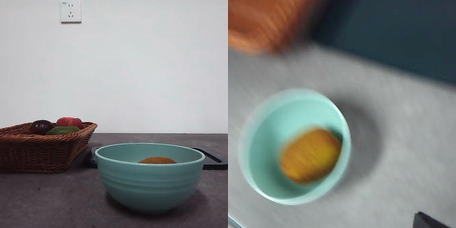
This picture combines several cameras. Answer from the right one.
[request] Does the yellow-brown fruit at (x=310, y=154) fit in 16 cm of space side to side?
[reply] Yes
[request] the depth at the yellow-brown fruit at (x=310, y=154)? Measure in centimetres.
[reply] ~31.1 cm
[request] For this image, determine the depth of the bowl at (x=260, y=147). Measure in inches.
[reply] ~13.6 in
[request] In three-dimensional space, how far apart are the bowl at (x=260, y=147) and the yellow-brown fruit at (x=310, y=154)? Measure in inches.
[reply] ~2.6 in
